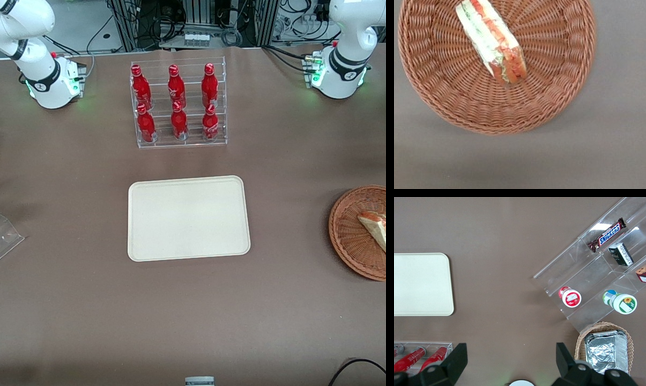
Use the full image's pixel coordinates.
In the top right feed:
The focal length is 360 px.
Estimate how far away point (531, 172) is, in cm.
64.3
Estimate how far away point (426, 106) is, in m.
0.617
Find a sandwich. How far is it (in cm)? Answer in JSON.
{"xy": [492, 36], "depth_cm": 48.2}
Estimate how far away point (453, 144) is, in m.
0.633
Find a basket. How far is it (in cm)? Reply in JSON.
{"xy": [550, 10], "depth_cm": 56.3}
